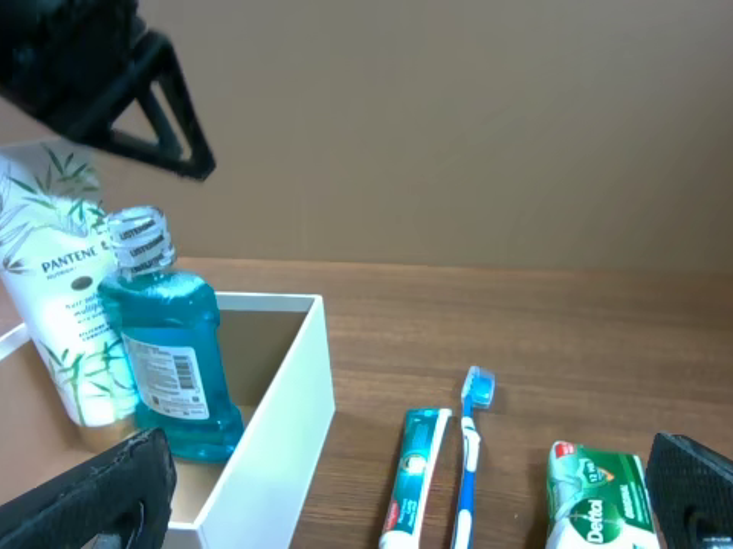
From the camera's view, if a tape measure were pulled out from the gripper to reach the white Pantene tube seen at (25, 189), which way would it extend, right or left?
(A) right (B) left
B

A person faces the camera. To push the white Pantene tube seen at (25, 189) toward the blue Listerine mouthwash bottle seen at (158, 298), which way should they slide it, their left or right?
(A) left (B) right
A

